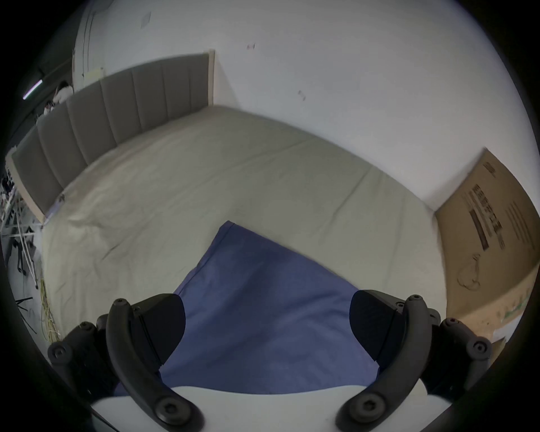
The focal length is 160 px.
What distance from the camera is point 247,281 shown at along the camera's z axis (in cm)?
25.0

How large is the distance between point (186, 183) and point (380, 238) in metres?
0.544

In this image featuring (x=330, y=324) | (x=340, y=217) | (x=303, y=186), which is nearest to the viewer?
(x=330, y=324)

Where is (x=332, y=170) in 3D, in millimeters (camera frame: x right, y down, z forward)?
(219, -163, 519)

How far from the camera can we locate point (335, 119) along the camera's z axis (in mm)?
614

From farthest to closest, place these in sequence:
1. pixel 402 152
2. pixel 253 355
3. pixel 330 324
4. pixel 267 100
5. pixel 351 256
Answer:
pixel 267 100 → pixel 402 152 → pixel 351 256 → pixel 330 324 → pixel 253 355

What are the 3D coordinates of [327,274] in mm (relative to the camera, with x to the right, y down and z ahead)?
(111, 112, 284)

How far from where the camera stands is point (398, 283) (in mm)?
295

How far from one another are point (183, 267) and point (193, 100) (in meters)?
0.930

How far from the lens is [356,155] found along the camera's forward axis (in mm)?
668

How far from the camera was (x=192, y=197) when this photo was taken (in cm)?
35.2

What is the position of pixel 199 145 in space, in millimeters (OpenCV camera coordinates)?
(-247, -248, 493)

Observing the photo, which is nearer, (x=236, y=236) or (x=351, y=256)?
(x=236, y=236)

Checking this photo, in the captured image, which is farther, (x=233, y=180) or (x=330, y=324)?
(x=233, y=180)

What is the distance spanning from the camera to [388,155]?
57.6cm

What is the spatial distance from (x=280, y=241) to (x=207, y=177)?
25.5 cm

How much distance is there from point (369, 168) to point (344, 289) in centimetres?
57.1

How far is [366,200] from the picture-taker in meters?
0.456

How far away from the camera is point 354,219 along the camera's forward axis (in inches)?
15.46

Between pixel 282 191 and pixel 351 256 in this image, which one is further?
pixel 282 191

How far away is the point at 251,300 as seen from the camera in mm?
233

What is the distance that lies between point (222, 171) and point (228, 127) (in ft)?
1.041

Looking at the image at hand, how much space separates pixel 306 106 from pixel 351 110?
216 millimetres
